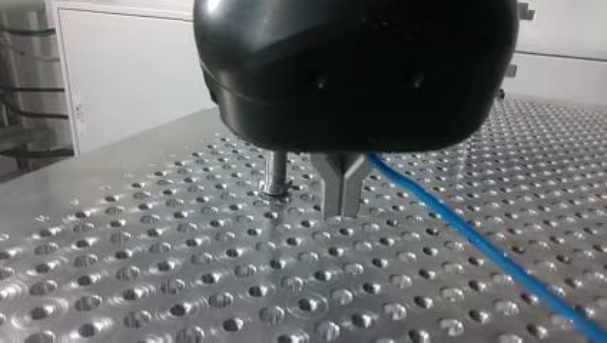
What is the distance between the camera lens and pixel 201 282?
167 mm

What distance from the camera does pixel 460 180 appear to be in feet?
0.947

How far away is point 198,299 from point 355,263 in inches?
2.67

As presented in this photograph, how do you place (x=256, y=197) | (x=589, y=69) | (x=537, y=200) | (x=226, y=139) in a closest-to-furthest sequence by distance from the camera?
(x=256, y=197)
(x=537, y=200)
(x=226, y=139)
(x=589, y=69)

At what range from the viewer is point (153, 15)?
4.142 feet

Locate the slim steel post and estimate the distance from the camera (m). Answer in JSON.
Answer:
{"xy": [277, 172], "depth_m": 0.242}

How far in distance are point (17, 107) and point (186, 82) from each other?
91.4cm

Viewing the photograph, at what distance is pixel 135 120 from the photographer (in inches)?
55.73

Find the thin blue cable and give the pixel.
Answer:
[486,249]

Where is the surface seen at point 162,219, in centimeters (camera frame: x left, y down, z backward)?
(7.0, 1.7, -21.0)

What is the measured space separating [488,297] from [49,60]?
1.908 metres

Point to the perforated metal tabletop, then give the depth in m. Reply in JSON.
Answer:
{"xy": [143, 285], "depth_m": 0.163}

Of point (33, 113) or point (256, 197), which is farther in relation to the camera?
point (33, 113)

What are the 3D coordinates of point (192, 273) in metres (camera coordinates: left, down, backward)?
(0.046, 0.035, -0.172)

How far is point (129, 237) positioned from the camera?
0.195 metres

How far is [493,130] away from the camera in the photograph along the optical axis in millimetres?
420

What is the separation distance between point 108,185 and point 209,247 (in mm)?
89

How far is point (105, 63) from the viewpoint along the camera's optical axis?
1.372 m

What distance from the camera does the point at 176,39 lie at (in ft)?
4.133

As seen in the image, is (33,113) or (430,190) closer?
(430,190)
